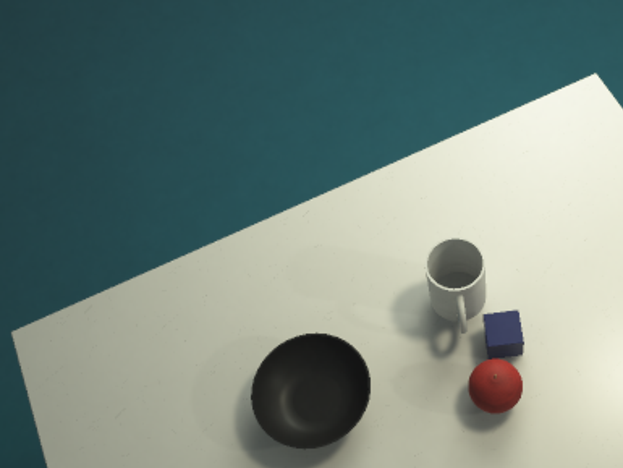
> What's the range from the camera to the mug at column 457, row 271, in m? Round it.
Maybe 1.05 m.
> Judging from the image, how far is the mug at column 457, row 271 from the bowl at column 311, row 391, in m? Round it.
It's about 0.26 m.
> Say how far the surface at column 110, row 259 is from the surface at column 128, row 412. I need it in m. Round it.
My estimate is 1.23 m.
